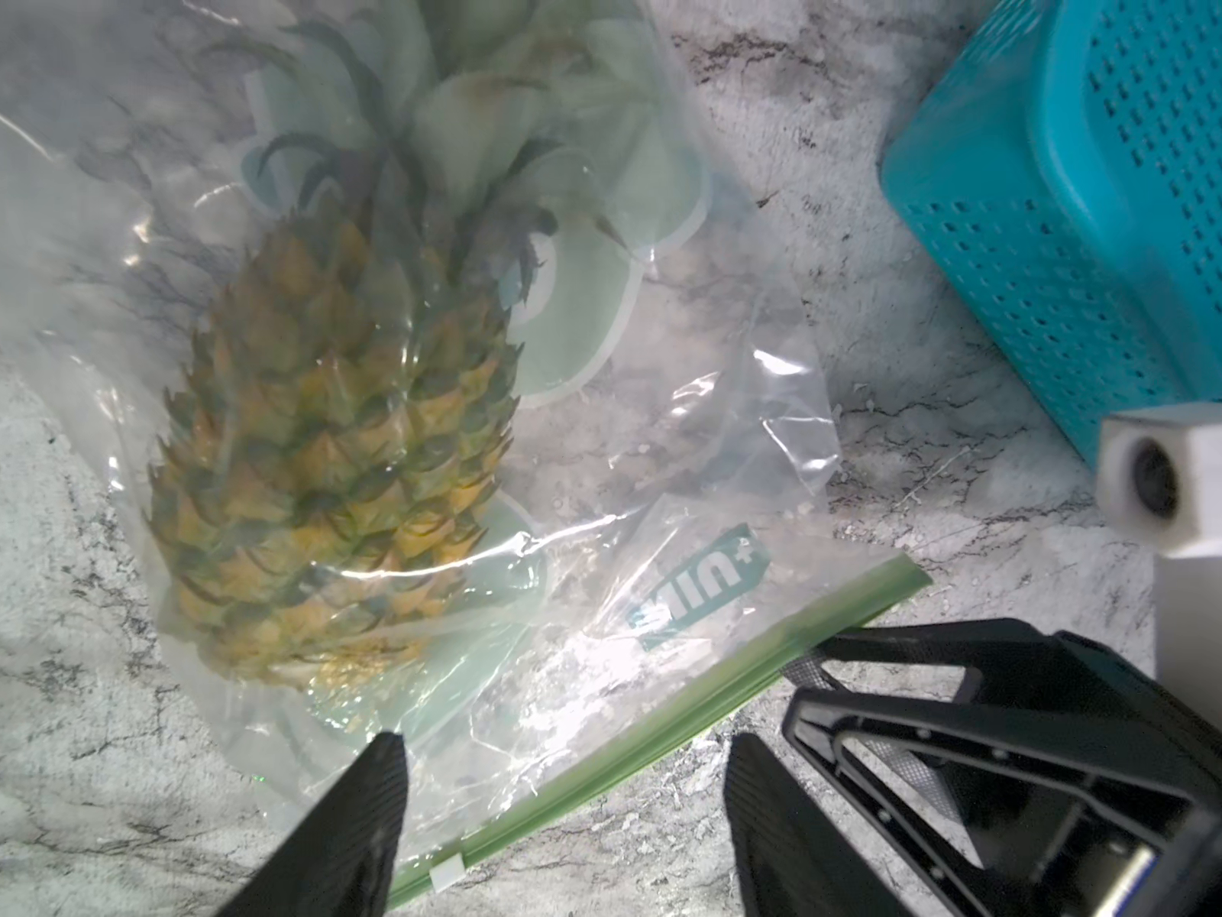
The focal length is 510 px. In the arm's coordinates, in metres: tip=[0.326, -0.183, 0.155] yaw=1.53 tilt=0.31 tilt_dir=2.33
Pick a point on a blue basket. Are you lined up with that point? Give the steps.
Blue basket: at (1116, 199)
Spot straight below the gripper: (487, 503)
Gap right in the picture: about 0.163 m
Gap up in the picture: about 0.104 m
Picture right, in the arm's axes = (cos(yaw), sin(yaw)) = (cos(1.53), sin(1.53)) = (0.041, 0.999)
Picture up, in the arm's axes = (-sin(yaw), cos(yaw)) = (-0.999, 0.041)
Move = gap right * picture right + gap up * picture up = 0.163 * (0.041, 0.999) + 0.104 * (-0.999, 0.041) = (-0.097, 0.167) m
New position = tip + move = (0.326, -0.183) + (-0.097, 0.167) = (0.229, -0.016) m
Distance to move = sqrt((-0.097)^2 + 0.167^2) = 0.193 m
Lined up (within 0.02 m)? 0.193 >= 0.02, so no
